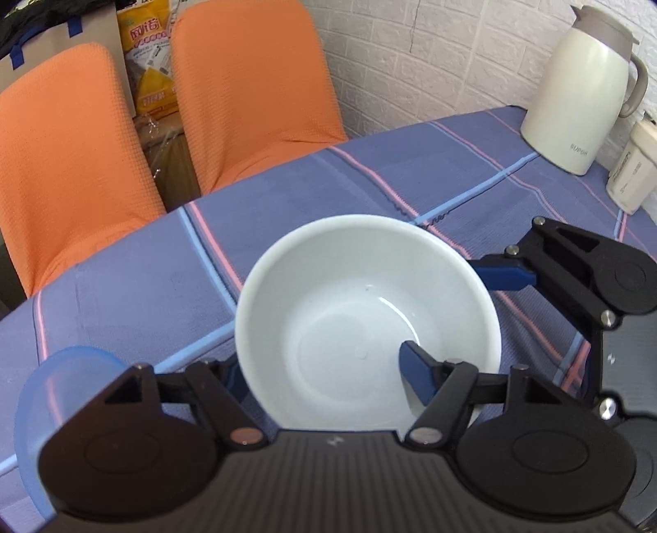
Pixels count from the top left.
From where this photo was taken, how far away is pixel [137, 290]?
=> ~174 mm
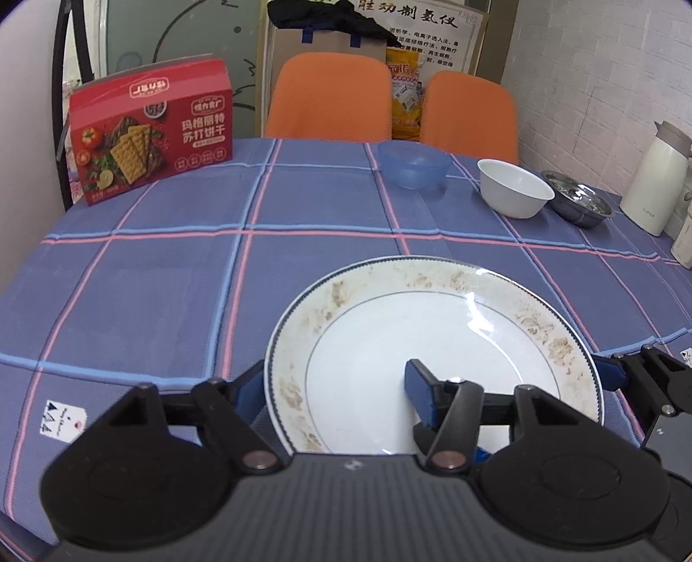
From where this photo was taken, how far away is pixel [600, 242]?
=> ~393 mm
